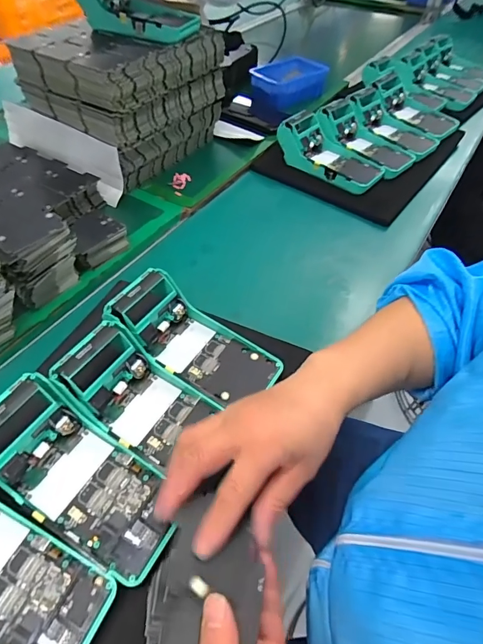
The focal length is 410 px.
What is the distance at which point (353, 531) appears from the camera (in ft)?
0.816

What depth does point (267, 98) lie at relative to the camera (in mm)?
855

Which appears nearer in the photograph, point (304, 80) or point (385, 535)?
point (385, 535)

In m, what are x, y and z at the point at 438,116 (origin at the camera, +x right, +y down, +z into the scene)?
(0.362, -0.379, 0.752)

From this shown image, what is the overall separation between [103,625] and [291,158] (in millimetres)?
632

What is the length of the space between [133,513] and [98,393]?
0.324 feet

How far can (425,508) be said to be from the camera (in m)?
0.227

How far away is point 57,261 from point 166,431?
221 mm

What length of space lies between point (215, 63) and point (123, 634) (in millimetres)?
671

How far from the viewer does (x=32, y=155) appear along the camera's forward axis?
0.580 metres

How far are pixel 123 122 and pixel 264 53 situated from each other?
0.797 meters

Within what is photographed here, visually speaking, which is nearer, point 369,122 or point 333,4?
point 369,122

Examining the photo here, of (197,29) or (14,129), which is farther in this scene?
(14,129)

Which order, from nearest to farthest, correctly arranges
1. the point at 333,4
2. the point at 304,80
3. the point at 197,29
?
the point at 197,29 → the point at 304,80 → the point at 333,4

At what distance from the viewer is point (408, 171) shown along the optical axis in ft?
2.205

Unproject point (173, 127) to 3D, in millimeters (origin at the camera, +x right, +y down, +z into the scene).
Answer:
(-102, -292, 601)

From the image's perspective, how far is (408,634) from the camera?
0.198m

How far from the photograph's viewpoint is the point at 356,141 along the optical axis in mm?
703

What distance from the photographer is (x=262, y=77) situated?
32.20 inches

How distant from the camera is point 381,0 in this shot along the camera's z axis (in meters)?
1.290

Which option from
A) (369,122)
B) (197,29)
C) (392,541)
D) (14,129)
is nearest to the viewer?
(392,541)

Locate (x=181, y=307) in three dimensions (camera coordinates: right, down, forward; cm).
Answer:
(-6.4, -1.5, 42.9)

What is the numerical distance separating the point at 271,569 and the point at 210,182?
53.1cm
